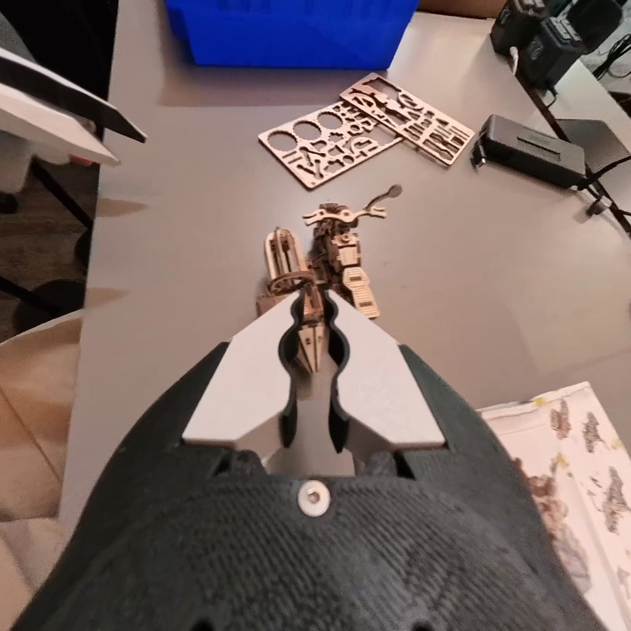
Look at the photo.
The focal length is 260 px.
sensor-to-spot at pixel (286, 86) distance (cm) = 34
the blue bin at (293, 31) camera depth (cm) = 31
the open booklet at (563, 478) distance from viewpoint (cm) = 19
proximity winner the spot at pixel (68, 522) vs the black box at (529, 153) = spot at pixel (68, 522)
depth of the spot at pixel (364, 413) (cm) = 7
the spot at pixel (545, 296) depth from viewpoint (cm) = 27
